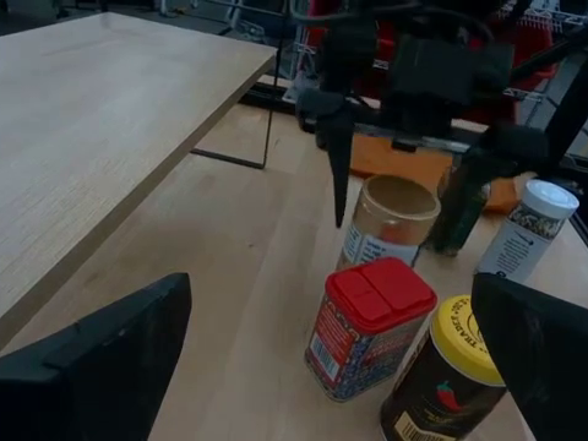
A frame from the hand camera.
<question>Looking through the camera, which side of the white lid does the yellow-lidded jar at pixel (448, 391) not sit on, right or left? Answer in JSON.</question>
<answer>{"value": "right"}</answer>
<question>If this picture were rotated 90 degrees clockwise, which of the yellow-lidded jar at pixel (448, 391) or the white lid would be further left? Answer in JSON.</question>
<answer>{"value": "the yellow-lidded jar"}</answer>
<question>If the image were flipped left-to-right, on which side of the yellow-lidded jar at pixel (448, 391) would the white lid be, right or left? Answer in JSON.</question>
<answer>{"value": "left"}</answer>
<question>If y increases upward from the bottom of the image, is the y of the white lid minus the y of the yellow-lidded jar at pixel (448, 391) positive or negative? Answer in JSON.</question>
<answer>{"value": "positive"}</answer>
